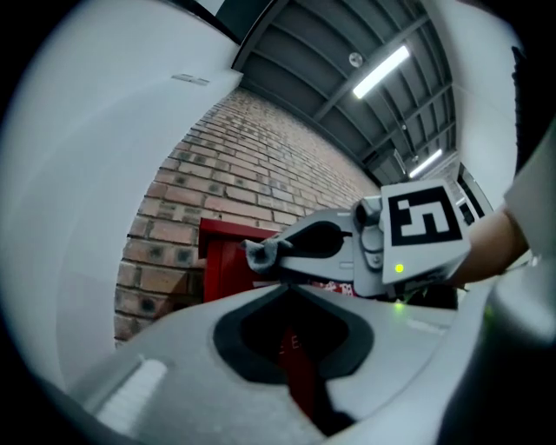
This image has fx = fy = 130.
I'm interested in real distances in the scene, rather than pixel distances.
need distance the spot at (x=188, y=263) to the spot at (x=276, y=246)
approx. 26.3 centimeters
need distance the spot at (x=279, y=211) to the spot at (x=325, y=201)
approx. 38.7 centimeters
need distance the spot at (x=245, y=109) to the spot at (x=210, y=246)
approx. 120.1 centimeters
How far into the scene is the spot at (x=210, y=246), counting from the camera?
approx. 14.4 centimeters
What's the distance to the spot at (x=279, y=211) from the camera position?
approx. 51.7 centimeters
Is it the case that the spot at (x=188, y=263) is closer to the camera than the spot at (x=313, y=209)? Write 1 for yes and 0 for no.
1
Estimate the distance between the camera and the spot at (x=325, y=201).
approx. 77.8 centimeters
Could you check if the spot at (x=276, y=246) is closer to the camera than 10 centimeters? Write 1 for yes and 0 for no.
0
